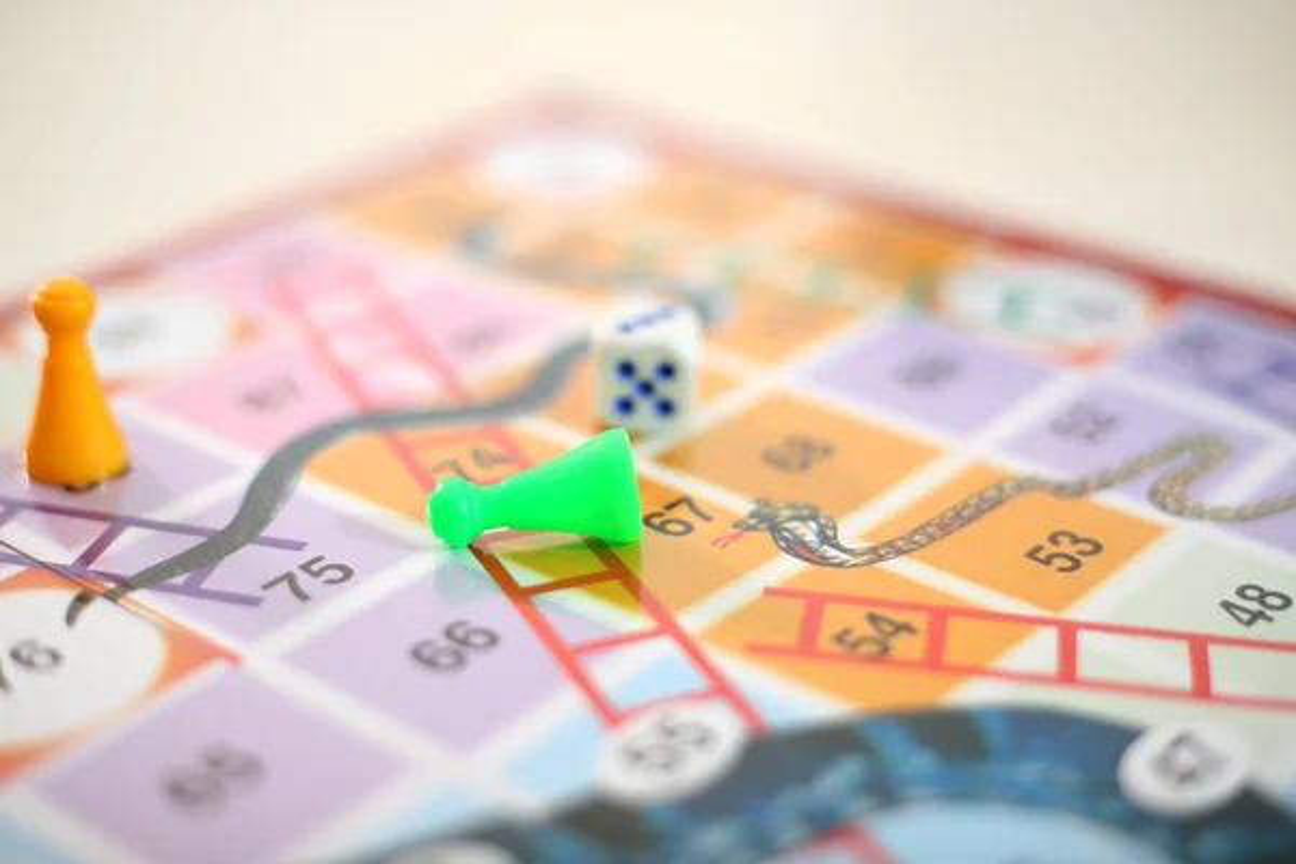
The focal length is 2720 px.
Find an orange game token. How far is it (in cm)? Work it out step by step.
Pixel: (72, 396)
Edge pixels: (61, 279), (78, 487)
Size in the image = sqrt((78 - 61)^2 + (487 - 279)^2) = 209 px
True size ≈ 2.5 cm
Distance from the camera = focal length * true size / size in the image = 2720 * 2.5 / 209 = 32.5 cm
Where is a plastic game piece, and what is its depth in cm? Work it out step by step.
Pixel: (549, 497)
Edge pixels: (428, 517), (638, 482)
Size in the image = sqrt((638 - 428)^2 + (517 - 482)^2) = 213 px
True size ≈ 2.4 cm
Distance from the camera = focal length * true size / size in the image = 2720 * 2.4 / 213 = 30.6 cm
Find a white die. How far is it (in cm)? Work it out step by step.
Pixel: (646, 366)
Edge pixels: (629, 428), (666, 303)
Size in the image = sqrt((666 - 629)^2 + (428 - 303)^2) = 130 px
True size ≈ 1.6 cm
Distance from the camera = focal length * true size / size in the image = 2720 * 1.6 / 130 = 33.5 cm
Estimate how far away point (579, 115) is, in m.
0.43
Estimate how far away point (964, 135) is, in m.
0.45
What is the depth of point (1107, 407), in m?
0.35
